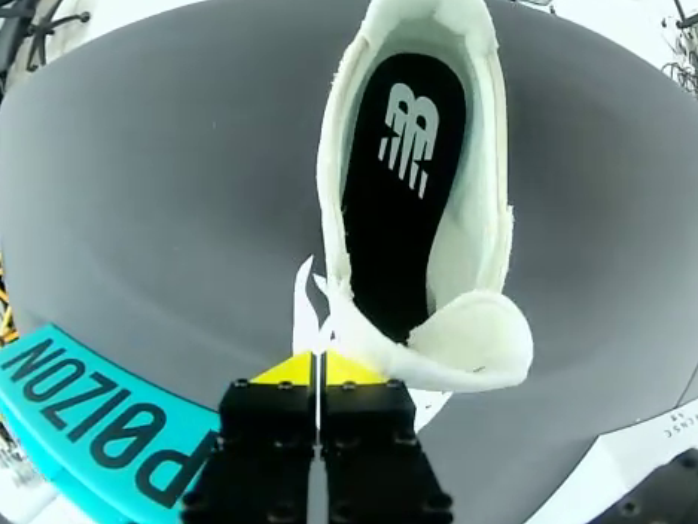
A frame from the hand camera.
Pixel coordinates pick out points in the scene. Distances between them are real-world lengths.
Input: How far are the spot at pixel 435,451 and the spot at pixel 527,219 from each other? Tell me briefly.
Output: Around 229 millimetres, point to point.
Input: Compared with the spot at pixel 435,451, is the spot at pixel 261,149 closer to the camera? Yes or no?
Output: Yes
Input: Camera-to-spot at pixel 253,18 range? Tell me briefly.
Output: Around 183 millimetres.
